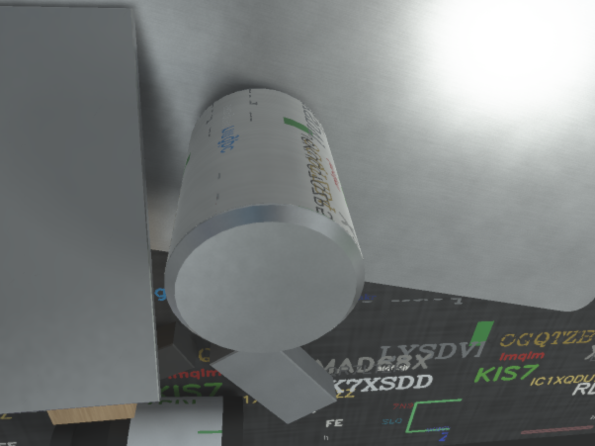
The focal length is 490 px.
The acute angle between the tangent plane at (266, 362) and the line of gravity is 90°.
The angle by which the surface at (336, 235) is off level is 44°.
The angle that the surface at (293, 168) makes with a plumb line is 0°.
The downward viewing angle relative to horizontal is 53°.
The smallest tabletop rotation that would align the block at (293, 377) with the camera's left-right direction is 57°.
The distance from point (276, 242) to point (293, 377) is 8.5in.
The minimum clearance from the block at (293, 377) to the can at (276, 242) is 3.5in.
